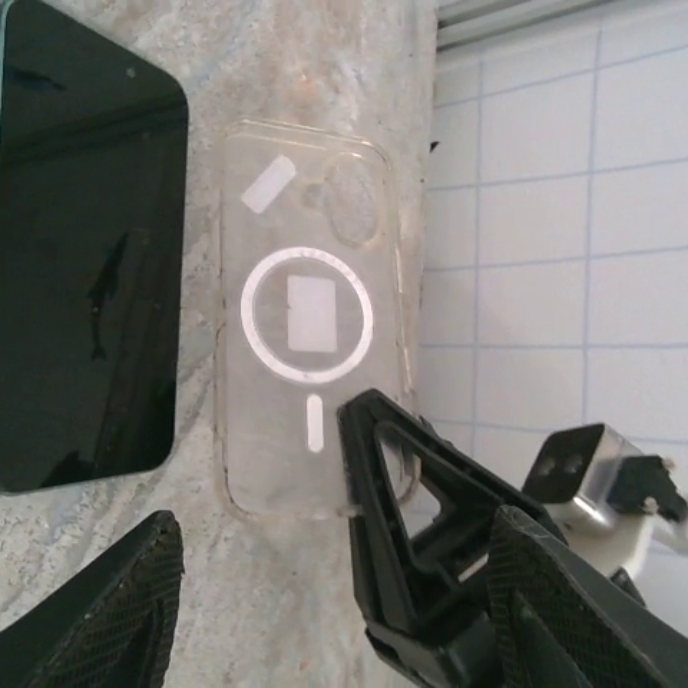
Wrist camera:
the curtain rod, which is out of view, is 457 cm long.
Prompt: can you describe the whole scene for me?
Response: a clear phone case with a white ring on it lies on a mottled, stone-like surface, next to a flat device with a dark, shiny face. black gripper parts reach in from the bottom, with a black and silver piece at the lower right. off to the right is a white surface marked with a grid of bluish lines.

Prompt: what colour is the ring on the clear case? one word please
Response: white

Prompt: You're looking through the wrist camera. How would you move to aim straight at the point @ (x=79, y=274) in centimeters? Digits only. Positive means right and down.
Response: [-8.1, -1.2]

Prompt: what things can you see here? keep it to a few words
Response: clear phone case, dark glossy screen, black gripper parts, grid-lined surface

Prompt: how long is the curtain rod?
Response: the curtain rod is 457 cm long.

